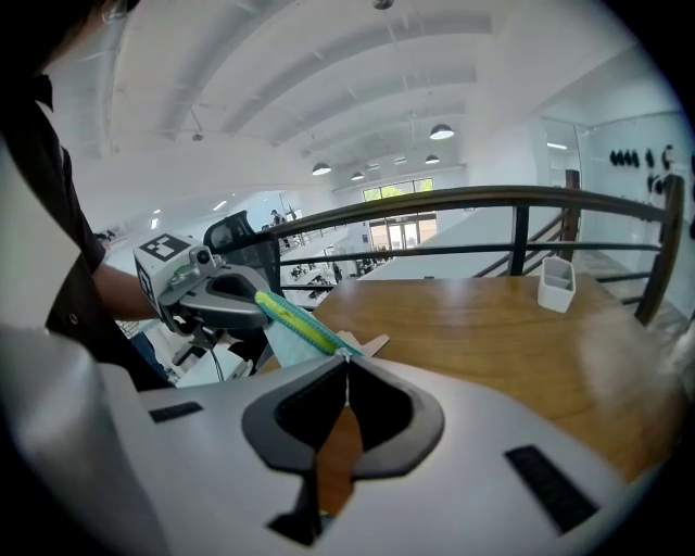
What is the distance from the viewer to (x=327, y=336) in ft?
0.436

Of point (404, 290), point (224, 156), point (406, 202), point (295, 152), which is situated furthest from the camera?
point (295, 152)

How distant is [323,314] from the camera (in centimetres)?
49.9

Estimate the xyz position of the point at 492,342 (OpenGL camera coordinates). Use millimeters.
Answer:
(292, -139, -246)

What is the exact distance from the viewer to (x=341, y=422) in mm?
202

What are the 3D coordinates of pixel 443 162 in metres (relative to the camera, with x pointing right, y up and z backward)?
(3.600, 4.092, -4.821)

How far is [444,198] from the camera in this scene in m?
0.517

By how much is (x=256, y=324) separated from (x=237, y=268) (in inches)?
3.76

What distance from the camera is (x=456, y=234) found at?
1.799 m

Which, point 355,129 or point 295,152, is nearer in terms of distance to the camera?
point 355,129

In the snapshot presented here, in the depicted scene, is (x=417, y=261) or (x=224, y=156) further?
(x=224, y=156)

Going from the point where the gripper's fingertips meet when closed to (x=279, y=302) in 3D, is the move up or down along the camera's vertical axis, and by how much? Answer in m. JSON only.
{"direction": "up", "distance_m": 0.026}

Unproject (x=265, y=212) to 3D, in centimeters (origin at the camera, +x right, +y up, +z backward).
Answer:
(-305.4, 230.0, -561.4)

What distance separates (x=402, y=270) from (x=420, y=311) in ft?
6.844

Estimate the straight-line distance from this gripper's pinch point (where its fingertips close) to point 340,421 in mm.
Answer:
206

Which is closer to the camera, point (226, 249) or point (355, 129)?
point (226, 249)

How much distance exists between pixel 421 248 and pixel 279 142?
18.166 ft

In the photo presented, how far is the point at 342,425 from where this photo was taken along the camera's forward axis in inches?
7.82

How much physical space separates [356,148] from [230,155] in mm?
4099

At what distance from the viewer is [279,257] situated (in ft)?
2.561

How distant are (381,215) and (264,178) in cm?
530.4

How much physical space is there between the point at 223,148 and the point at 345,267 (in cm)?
526.7

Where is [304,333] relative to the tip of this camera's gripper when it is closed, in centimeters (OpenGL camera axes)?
(-2.8, 0.2, -2.3)

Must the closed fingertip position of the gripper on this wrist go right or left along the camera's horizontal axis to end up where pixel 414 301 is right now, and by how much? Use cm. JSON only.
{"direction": "right", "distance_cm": 20.2}

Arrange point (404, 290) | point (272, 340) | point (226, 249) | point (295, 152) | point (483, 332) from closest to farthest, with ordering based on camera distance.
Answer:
1. point (272, 340)
2. point (483, 332)
3. point (404, 290)
4. point (226, 249)
5. point (295, 152)

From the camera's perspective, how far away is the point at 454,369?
0.231 m

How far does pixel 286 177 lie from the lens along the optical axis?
501.5 cm
